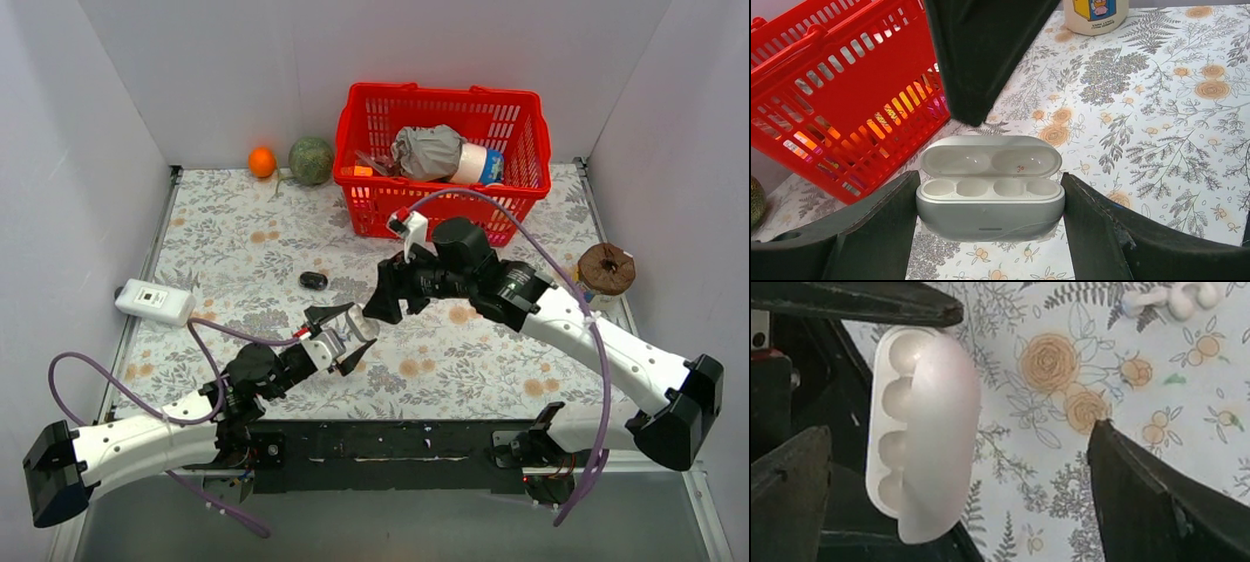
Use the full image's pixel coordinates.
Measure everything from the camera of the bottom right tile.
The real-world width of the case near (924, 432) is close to 3.2 centimetres.
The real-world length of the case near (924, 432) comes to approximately 6.8 centimetres.
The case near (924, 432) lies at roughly 17.4 centimetres from the camera.
